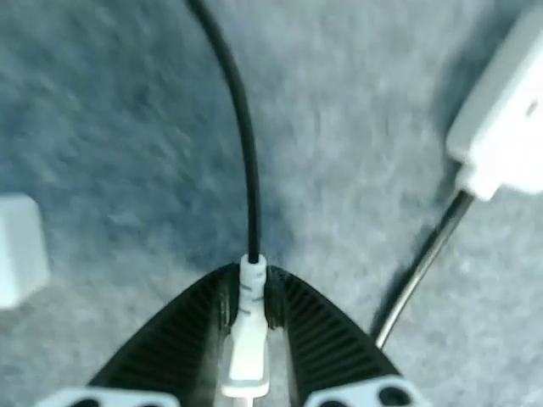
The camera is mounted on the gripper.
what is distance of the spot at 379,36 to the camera The z-distance from the camera to the spot at 379,36 is 11.2 centimetres.
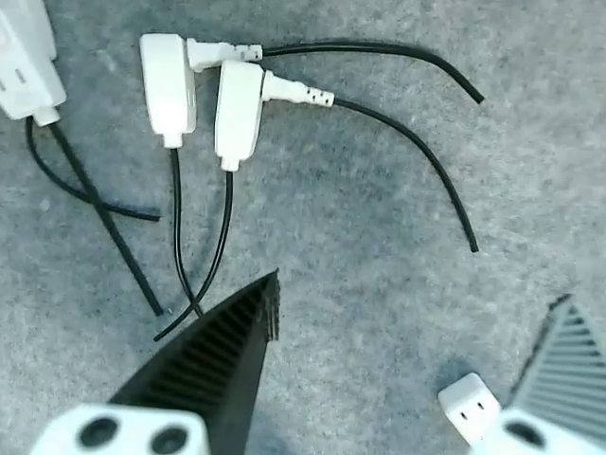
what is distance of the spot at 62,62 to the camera The z-distance from the camera to the spot at 62,62 is 21.8 centimetres.
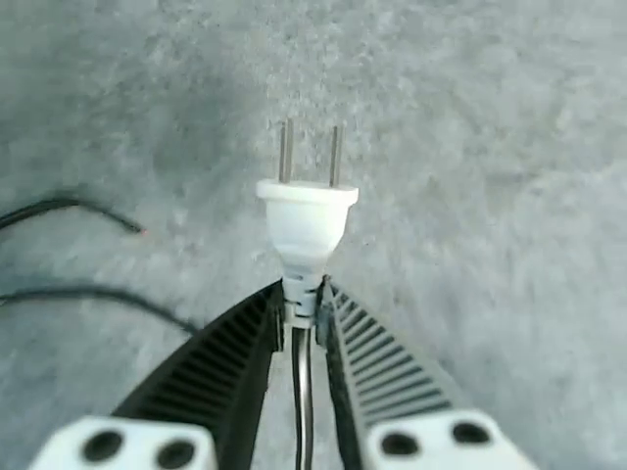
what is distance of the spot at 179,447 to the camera The z-distance from the camera to the spot at 179,447 is 7.5 centimetres.
